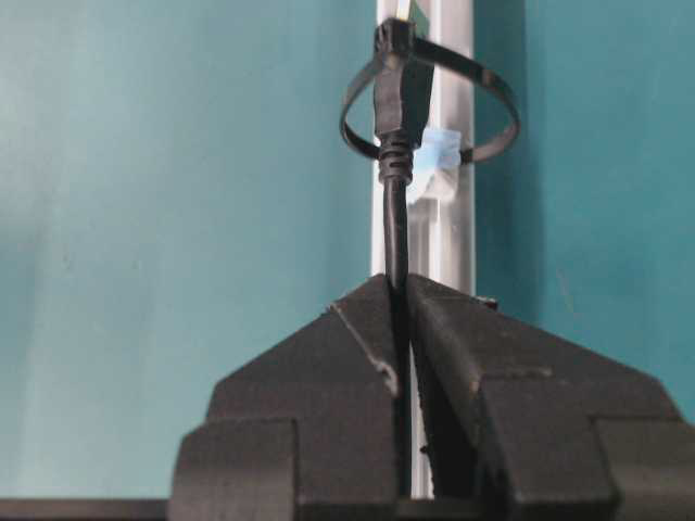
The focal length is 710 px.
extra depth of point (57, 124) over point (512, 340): 6 inches
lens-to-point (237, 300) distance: 9 inches
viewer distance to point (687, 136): 9 inches
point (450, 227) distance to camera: 8 inches
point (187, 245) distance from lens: 9 inches
